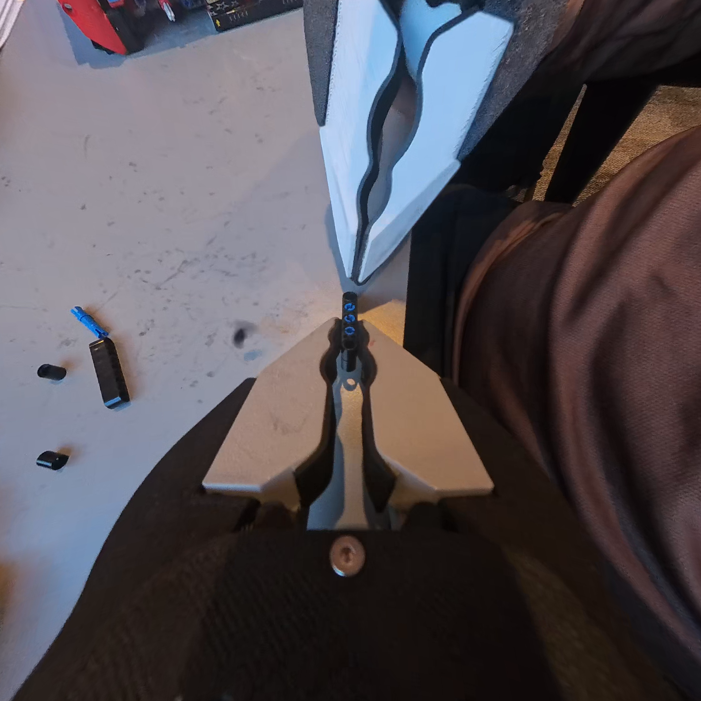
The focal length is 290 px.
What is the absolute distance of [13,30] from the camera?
0.243 m

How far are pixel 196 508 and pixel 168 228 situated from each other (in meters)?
0.185

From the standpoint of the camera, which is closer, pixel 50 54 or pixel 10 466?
pixel 10 466

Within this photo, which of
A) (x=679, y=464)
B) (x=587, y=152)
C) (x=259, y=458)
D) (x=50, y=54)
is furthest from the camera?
(x=587, y=152)

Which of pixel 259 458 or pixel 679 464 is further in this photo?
pixel 679 464

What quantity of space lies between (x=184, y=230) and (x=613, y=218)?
0.797ft

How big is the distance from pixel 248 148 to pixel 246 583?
0.792 feet

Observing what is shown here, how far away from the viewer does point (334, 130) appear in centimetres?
12.2

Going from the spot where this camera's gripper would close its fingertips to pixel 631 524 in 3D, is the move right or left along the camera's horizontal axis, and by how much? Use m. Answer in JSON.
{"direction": "right", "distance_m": 0.115}

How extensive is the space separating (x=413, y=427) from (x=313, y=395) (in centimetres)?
3.0

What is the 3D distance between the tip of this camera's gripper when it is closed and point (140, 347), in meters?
0.117

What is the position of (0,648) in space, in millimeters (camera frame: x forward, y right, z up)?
(124, -148, -126)

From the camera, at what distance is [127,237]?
0.602 feet

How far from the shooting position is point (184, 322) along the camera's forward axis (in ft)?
0.547

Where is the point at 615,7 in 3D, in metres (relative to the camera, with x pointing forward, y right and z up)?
(0.179, 0.161, 0.209)

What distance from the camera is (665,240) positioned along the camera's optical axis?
12.6cm

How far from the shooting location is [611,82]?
0.252 metres

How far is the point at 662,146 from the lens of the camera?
6.62 inches

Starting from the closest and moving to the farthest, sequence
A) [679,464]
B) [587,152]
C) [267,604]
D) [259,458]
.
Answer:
[267,604] → [259,458] → [679,464] → [587,152]

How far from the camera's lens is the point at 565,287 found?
0.154m

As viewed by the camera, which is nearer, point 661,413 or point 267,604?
point 267,604

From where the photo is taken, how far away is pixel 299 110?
212 mm

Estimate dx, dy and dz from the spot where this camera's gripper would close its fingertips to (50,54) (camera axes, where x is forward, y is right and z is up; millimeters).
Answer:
(81, -237, 220)

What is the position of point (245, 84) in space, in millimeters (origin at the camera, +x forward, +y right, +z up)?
(220, -79, 199)

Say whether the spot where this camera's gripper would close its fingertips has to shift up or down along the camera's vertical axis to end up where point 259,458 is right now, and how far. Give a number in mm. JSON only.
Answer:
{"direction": "down", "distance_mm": 41}

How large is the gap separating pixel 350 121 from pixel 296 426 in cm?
12.1

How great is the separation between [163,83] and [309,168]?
0.464 feet
